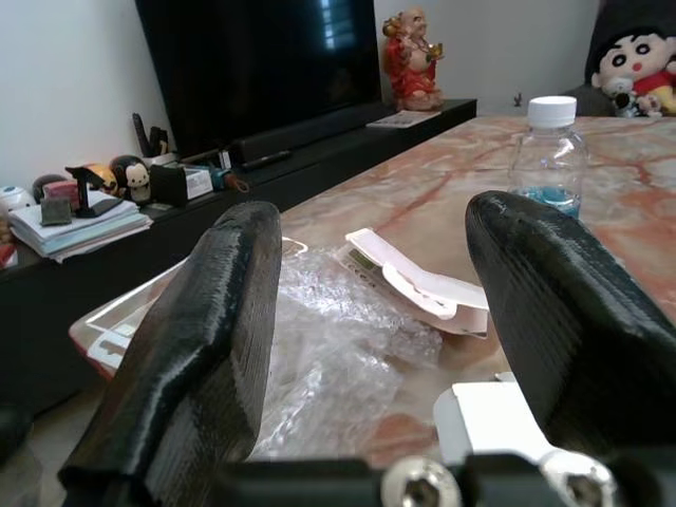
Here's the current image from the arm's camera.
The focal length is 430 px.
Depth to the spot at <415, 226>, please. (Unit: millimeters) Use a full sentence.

From where the picture was taken, the spot at <415, 226> is about 441 millimeters away.

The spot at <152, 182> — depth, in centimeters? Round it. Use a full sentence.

The range from the camera to the spot at <152, 182> is 114 centimeters.

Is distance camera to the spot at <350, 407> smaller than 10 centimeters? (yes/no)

no

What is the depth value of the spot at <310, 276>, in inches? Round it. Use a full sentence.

In this image, the depth of the spot at <310, 276> is roughly 10 inches.

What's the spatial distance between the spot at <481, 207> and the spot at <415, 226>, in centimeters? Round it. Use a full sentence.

A straight line from the spot at <481, 207> to the spot at <415, 226> would be 36 centimeters long.

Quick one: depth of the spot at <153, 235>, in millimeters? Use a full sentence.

Relative to the camera, the spot at <153, 235> sits at a depth of 1021 millimeters.

